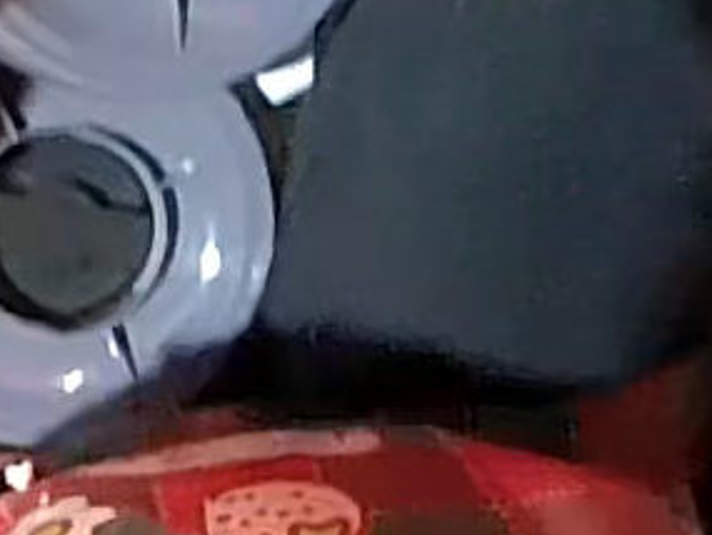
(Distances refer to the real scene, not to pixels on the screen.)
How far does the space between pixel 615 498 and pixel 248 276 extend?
21.4cm

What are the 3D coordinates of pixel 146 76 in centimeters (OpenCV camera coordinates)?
(-7.0, -6.4, 47.6)

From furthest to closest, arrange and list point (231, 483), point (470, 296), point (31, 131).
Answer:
1. point (31, 131)
2. point (470, 296)
3. point (231, 483)

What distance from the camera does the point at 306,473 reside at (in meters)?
0.327

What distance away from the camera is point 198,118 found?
490mm

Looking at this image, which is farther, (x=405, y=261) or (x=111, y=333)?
(x=111, y=333)

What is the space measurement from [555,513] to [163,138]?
231 mm

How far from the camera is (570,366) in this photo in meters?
0.401

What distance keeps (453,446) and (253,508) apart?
5.6 centimetres

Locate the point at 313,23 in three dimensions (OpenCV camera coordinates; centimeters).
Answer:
(-1.4, -7.9, 46.7)

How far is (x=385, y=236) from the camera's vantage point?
0.415 m

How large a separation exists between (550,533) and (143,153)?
24.0 cm

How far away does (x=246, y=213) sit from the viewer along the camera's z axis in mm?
510

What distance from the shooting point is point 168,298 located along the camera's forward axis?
20.03 inches

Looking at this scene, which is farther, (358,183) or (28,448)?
(28,448)

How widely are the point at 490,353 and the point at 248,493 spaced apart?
0.357 feet

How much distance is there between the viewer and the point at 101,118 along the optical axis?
1.599 ft

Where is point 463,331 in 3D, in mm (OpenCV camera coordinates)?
(30, 18, 407)

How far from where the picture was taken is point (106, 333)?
50.4cm

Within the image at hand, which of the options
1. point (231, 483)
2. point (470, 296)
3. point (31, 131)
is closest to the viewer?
point (231, 483)

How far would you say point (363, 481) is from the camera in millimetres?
326
